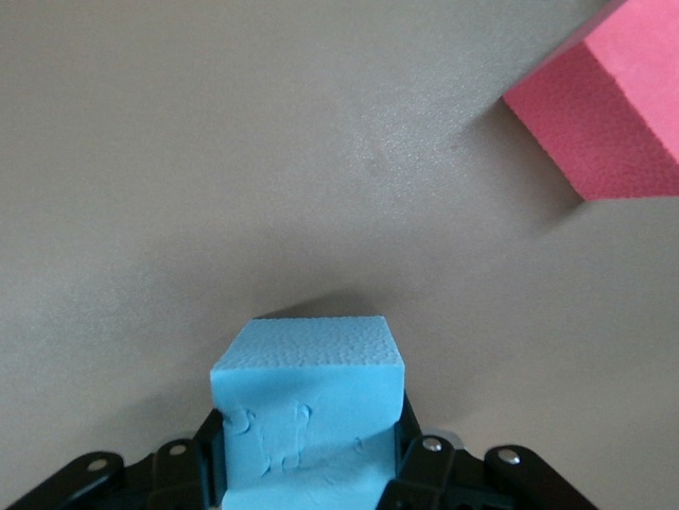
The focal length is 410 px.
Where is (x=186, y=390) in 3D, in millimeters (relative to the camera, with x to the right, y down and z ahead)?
(-70, 60, 184)

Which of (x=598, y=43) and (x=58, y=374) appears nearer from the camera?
(x=598, y=43)

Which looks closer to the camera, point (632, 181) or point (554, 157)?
point (632, 181)

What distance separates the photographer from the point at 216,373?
124 mm

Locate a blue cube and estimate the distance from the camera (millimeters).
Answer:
(309, 408), 125 millimeters

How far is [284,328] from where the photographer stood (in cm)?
16.3

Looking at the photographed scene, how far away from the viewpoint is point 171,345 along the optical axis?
0.596 feet

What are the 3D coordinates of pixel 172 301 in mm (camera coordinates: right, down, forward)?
(-75, 20, 180)

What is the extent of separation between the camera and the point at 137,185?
175 millimetres

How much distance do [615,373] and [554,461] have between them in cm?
5.0

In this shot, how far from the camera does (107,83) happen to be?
0.171 meters

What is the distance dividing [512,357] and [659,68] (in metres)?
0.122

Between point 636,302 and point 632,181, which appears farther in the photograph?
point 636,302

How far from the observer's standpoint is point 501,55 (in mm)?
173

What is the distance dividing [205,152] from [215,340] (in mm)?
82

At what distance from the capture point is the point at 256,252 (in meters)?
0.179

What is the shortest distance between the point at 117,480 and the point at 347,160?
136 millimetres

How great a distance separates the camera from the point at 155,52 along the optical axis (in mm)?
170
